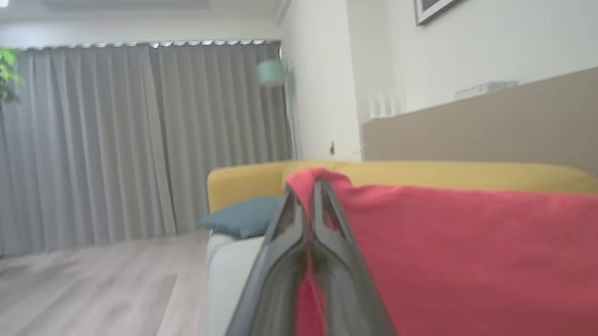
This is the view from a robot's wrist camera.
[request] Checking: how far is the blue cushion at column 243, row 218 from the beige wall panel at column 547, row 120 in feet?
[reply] 4.5 feet or so.
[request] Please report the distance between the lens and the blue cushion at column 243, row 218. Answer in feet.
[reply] That's 5.6 feet.
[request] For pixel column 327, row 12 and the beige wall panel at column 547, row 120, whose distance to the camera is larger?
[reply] My answer is pixel column 327, row 12.
